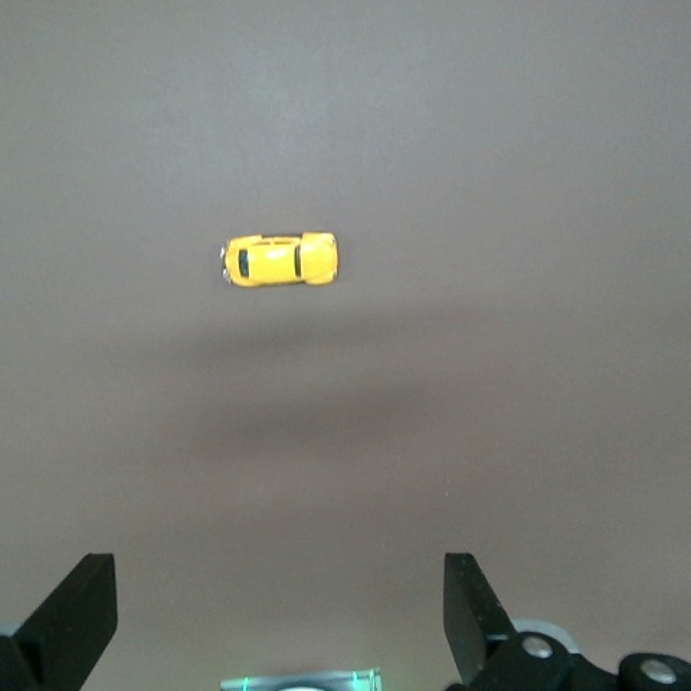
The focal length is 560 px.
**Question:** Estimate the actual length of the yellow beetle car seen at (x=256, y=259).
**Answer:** 10.7 cm

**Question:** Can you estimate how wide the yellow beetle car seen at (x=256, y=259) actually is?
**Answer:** 4.3 cm

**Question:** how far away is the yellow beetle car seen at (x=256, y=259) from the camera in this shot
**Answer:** 50.0 cm

